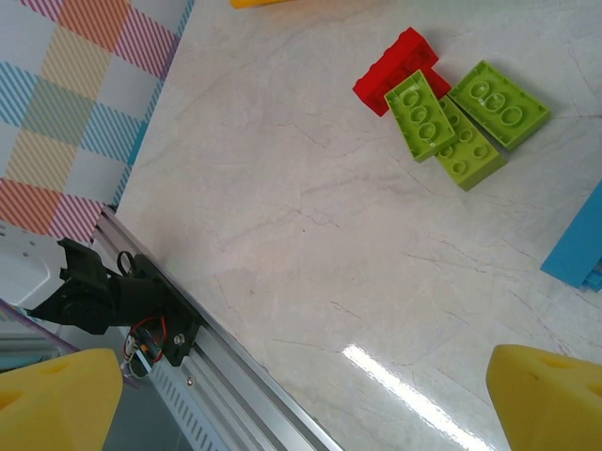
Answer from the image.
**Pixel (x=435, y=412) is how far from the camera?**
24.5 cm

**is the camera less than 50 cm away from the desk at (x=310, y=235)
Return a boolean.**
true

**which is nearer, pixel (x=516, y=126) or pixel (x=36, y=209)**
pixel (x=516, y=126)

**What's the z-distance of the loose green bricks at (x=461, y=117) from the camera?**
25.7 cm

